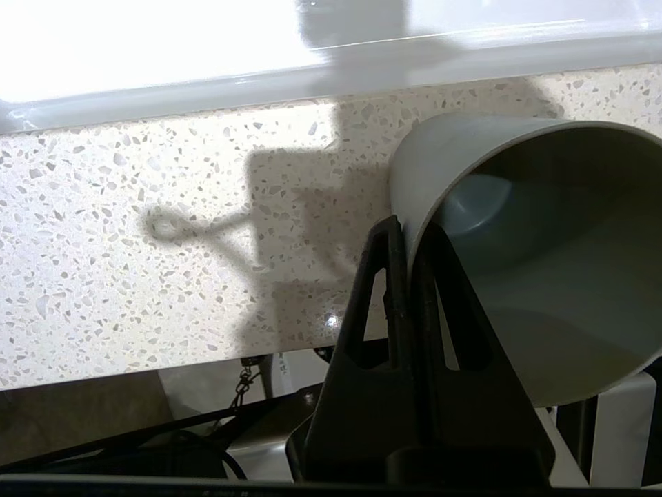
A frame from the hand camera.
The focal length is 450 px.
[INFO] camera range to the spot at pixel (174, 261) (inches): 9
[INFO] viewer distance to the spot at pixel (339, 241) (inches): 9
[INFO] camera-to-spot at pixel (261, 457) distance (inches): 15
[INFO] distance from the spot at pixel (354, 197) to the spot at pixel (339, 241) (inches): 1
